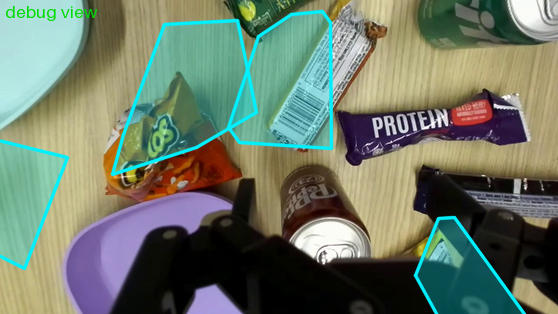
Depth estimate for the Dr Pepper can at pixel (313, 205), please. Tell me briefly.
The depth is 211 millimeters.
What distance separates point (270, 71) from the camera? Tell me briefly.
About 269 millimeters.
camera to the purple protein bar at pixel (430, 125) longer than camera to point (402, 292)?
yes
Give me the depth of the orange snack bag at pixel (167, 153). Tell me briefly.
I'd say 225 millimeters.
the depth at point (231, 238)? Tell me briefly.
That's 107 millimeters.
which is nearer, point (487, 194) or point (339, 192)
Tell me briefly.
That's point (339, 192).
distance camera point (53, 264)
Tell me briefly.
Roughly 315 millimeters.
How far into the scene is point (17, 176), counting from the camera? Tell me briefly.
The depth is 291 millimeters.
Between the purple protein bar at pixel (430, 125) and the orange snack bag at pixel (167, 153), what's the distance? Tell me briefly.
Around 205 millimeters, point to point.
